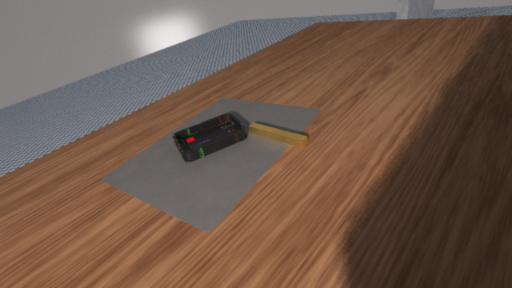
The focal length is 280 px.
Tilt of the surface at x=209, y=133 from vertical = 90 degrees
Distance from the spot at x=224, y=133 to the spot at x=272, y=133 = 14.4 centimetres
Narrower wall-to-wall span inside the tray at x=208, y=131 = 11.9 centimetres
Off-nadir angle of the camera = 58 degrees
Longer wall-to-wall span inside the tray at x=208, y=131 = 16.2 centimetres
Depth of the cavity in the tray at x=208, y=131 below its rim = 2.0 centimetres
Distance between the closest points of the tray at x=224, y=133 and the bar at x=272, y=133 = 0.9 centimetres
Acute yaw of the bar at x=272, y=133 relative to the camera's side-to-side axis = 41 degrees
